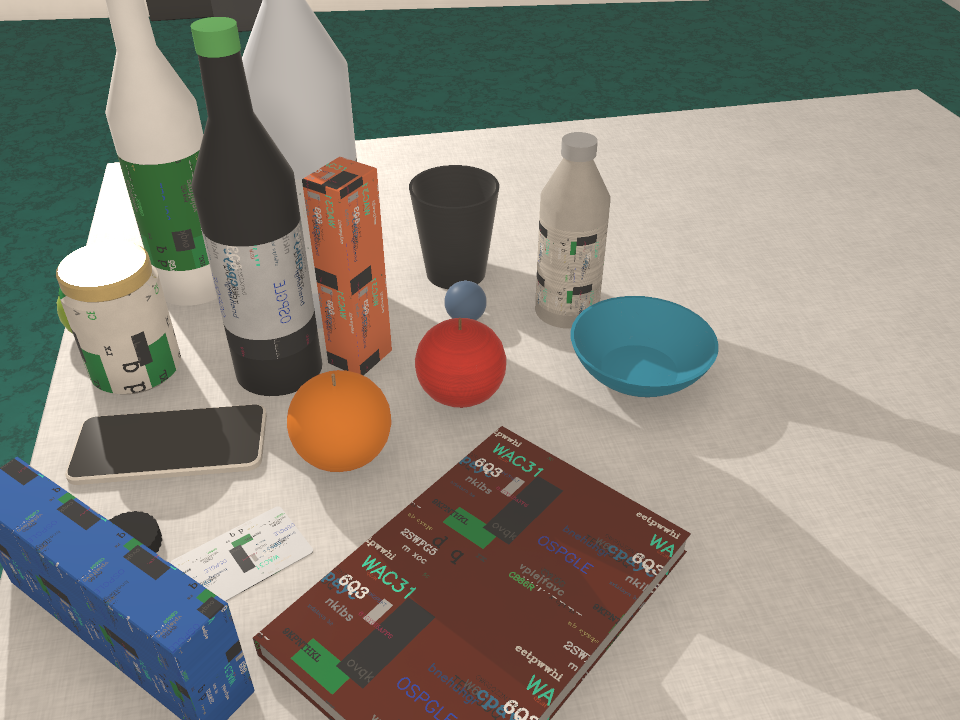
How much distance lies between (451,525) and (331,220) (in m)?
0.250

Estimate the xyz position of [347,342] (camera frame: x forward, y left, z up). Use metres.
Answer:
(0.751, 0.113, 0.015)

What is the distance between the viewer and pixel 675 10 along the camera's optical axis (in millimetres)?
3637

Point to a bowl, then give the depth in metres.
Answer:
(643, 345), 0.797 metres

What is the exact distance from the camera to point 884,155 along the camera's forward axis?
1.098 meters

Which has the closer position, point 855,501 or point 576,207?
point 855,501

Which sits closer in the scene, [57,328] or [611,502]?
[611,502]

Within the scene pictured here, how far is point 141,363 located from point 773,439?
0.524m

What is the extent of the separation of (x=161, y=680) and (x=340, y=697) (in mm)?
102

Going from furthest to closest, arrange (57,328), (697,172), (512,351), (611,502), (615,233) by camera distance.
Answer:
(57,328) > (697,172) > (615,233) > (512,351) > (611,502)

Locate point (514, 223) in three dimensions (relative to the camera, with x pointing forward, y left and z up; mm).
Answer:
(972, -38, 151)

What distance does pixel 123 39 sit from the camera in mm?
712

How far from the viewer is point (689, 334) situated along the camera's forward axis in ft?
2.557

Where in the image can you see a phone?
[168, 444]

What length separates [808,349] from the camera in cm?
80.0

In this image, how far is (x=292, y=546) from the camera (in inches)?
24.64

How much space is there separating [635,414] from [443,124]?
2.217 m

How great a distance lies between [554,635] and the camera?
547mm

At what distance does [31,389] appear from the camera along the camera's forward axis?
1.807m
